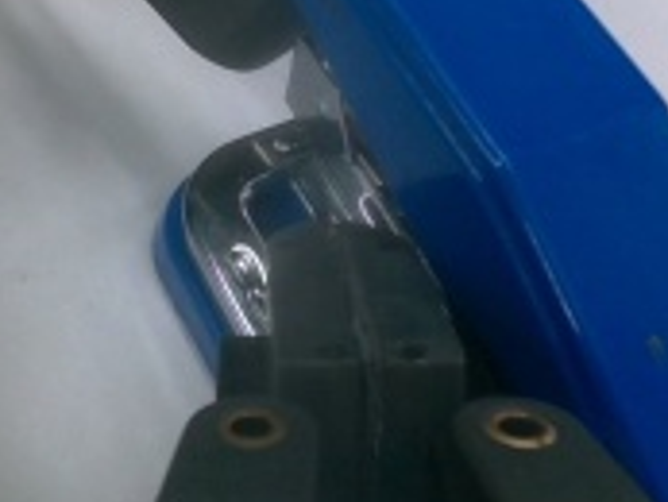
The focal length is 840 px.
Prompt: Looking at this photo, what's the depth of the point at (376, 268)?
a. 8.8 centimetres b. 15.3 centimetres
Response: a. 8.8 centimetres

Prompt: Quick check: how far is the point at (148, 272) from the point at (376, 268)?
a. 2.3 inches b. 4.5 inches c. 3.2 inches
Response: a. 2.3 inches

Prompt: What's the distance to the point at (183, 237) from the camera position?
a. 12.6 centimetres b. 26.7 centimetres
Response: a. 12.6 centimetres

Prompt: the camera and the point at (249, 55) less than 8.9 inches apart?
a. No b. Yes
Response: b. Yes

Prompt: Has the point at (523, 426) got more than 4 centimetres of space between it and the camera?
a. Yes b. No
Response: a. Yes

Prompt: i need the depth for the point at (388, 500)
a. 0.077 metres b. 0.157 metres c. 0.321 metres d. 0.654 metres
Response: a. 0.077 metres

